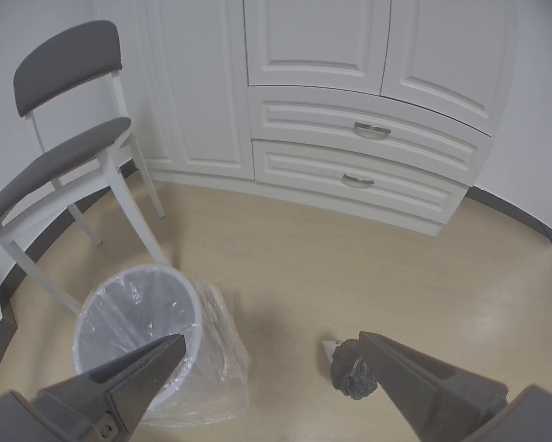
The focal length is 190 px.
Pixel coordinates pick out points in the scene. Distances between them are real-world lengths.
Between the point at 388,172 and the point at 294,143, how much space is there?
331mm

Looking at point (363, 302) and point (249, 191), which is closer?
point (363, 302)

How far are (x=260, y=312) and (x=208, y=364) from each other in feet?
0.923

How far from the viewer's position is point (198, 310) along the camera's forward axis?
0.222 meters

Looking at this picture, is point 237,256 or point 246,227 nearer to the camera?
point 237,256

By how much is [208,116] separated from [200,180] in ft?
1.097

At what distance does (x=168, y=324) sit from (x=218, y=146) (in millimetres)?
674

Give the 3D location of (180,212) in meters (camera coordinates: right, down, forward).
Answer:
(-0.416, -0.043, 0.776)

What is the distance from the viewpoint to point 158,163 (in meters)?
0.897

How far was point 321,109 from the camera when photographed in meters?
0.528

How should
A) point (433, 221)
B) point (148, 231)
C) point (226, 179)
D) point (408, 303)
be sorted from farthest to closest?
point (226, 179)
point (433, 221)
point (408, 303)
point (148, 231)

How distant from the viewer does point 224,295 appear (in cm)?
49.3

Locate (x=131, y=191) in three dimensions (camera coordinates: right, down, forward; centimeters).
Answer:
(-84.8, -19.7, 94.4)

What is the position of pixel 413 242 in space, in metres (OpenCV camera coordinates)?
(0.536, 0.073, 0.639)

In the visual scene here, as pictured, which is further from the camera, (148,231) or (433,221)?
(433,221)

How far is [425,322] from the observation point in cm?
40.7

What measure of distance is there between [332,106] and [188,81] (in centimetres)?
52.0

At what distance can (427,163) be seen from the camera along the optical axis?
0.500 m

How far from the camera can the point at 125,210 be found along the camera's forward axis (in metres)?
0.328

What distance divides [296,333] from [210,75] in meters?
0.836

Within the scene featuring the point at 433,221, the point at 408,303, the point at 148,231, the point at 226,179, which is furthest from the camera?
the point at 226,179

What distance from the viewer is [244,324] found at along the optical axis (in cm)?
43.1

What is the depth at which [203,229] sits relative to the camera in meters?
0.695
